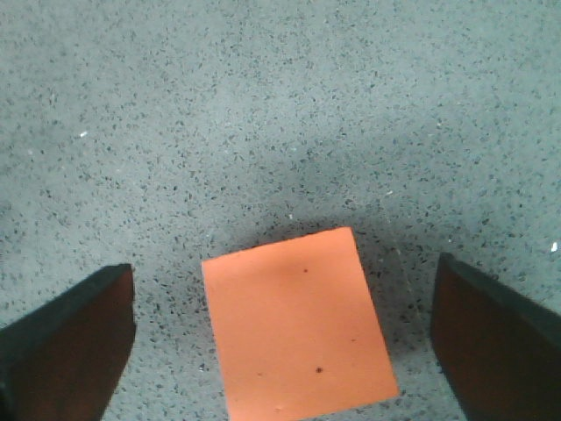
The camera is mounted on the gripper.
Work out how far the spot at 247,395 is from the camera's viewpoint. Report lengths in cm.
14.8 centimeters

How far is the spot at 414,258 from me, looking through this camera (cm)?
22.3 centimeters

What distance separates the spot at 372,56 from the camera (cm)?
26.1 centimeters

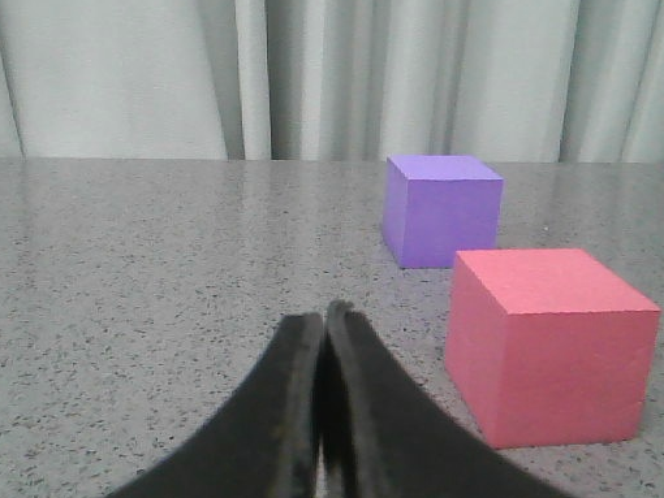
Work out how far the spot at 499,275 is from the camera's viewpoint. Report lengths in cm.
26.3 centimeters

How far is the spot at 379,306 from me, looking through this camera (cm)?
36.0 centimeters

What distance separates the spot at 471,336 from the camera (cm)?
27.0 centimeters

